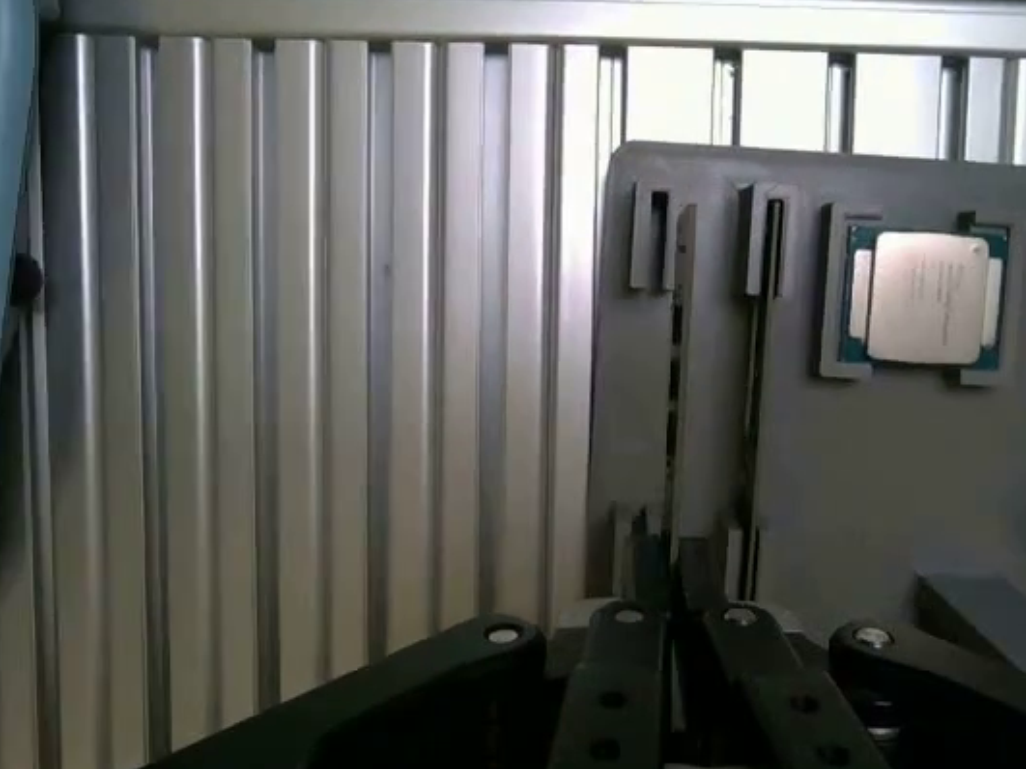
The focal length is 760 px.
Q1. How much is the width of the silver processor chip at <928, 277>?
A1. approx. 37 millimetres

